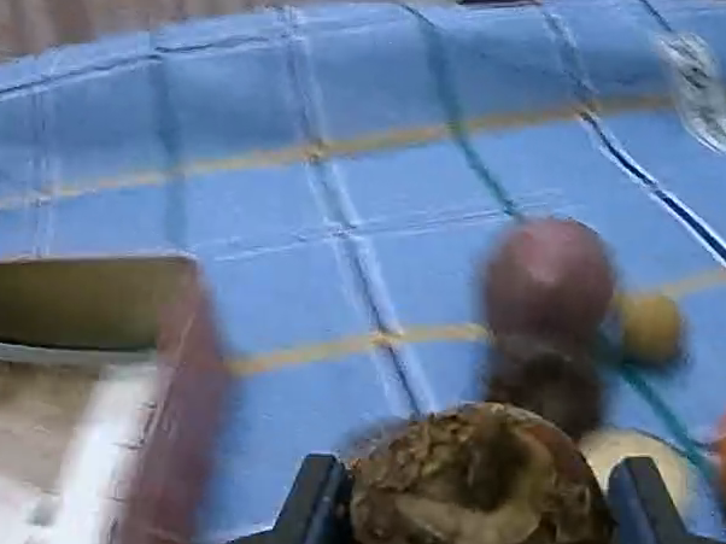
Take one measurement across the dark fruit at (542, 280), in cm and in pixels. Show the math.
True size ≈ 4.3 cm
Endpoints: (484, 271), (613, 291)
Apparent size = √((613 - 484)² + (291 - 271)²) = 131 px
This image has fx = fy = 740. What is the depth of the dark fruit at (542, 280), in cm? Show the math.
Distance from the camera = focal length × true size / apparent size = 740 × 4.3 / 131 = 24.3 cm
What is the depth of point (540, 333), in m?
0.236
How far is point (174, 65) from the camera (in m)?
0.382
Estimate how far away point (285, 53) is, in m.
0.393
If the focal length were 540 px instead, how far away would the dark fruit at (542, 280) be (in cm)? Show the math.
Distance from the camera = focal length × true size / apparent size = 540 × 4.3 / 131 = 17.7 cm
